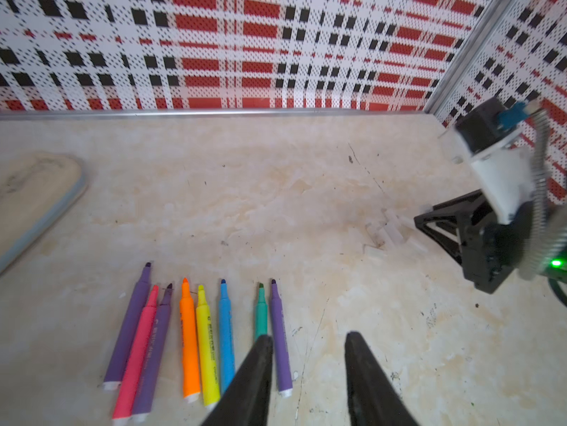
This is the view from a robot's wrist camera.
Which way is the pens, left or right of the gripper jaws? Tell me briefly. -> Easy: left.
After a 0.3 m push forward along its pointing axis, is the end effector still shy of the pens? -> No
